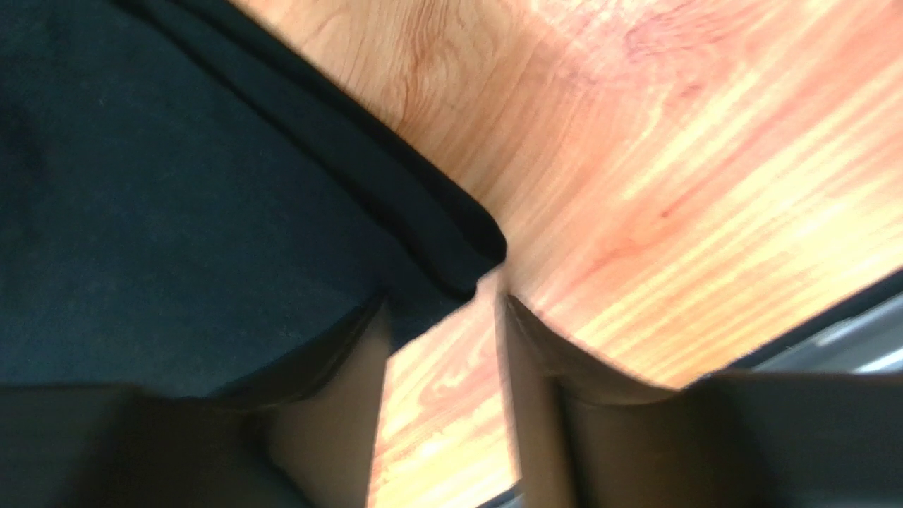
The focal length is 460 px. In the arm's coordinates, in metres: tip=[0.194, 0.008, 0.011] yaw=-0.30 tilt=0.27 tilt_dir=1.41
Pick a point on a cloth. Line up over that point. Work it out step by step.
Cloth: pixel (221, 205)
Spot straight below the gripper: (443, 304)
Error right in the image ≈ -0.062 m
Error up in the image ≈ 0.038 m
Image right, in the arm's axes = (cos(yaw), sin(yaw)) = (cos(-0.30), sin(-0.30)) = (0.955, -0.296)
Image up, in the arm's axes = (-sin(yaw), cos(yaw)) = (0.296, 0.955)
Move = error right * image right + error up * image up = -0.062 * (0.955, -0.296) + 0.038 * (0.296, 0.955) = (-0.048, 0.055) m
Target = tip + move = (0.194, 0.008) + (-0.048, 0.055) = (0.146, 0.063) m
Length of the move = sqrt((-0.048)^2 + 0.055^2) = 0.073 m
Already lined up (within 0.02 m)? 0.073 >= 0.02, so no
